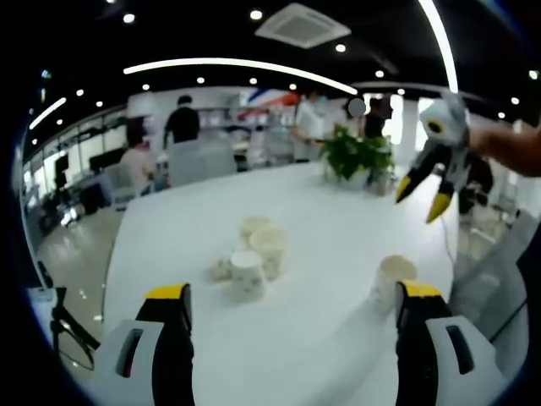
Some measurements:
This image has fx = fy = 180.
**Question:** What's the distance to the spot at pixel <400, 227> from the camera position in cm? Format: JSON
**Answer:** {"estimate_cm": 52.9}

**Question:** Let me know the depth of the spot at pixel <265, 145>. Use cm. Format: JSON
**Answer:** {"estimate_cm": 267.5}

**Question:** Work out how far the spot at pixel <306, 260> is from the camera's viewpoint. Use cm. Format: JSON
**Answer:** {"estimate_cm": 40.3}

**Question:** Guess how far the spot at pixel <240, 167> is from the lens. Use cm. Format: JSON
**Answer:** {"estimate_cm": 270.3}

